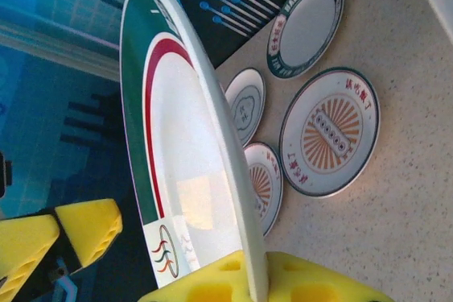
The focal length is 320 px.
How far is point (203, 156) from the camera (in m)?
0.145
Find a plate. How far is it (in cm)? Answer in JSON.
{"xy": [330, 130], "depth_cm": 43.2}
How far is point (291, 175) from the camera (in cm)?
46.2
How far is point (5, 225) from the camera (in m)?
0.186
